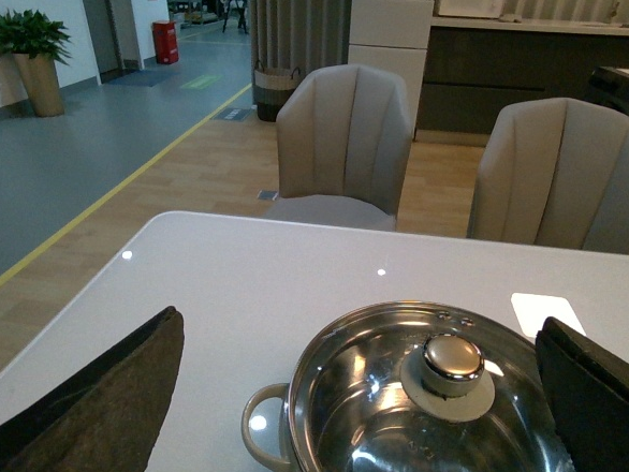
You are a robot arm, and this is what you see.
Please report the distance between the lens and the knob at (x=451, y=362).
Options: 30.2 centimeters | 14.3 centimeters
30.2 centimeters
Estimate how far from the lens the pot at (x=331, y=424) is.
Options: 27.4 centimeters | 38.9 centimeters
38.9 centimeters
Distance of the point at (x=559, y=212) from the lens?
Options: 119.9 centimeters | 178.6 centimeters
119.9 centimeters
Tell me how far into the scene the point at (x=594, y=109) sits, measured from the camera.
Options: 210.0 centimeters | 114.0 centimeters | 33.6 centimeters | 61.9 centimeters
114.0 centimeters
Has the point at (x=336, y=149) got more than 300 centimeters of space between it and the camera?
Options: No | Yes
No
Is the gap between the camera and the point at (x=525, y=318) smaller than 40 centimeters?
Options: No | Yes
No
